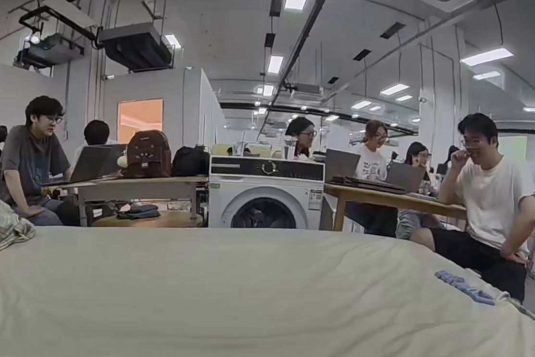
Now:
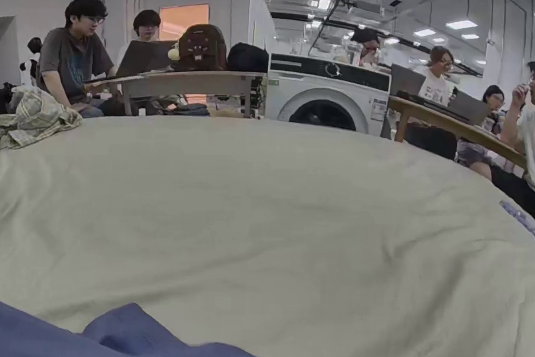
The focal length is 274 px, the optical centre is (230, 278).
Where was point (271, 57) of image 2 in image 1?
[212, 160]
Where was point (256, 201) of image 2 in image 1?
[175, 345]
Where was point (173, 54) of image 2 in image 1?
[122, 161]
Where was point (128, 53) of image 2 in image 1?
[81, 159]
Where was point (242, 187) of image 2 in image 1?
[165, 328]
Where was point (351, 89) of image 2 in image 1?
[287, 184]
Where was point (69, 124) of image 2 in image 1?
[23, 236]
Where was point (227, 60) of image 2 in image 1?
[171, 165]
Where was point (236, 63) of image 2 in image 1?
[180, 167]
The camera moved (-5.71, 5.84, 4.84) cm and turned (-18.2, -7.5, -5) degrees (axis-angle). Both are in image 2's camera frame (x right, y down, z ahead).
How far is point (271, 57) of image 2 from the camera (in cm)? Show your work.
Same point in image 1: (212, 160)
Lens distortion: too large to triangulate
Estimated depth ≈ 97.2 cm
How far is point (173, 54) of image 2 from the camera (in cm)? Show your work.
Same point in image 1: (122, 161)
Lens distortion: too large to triangulate
Estimated depth ≈ 100.6 cm
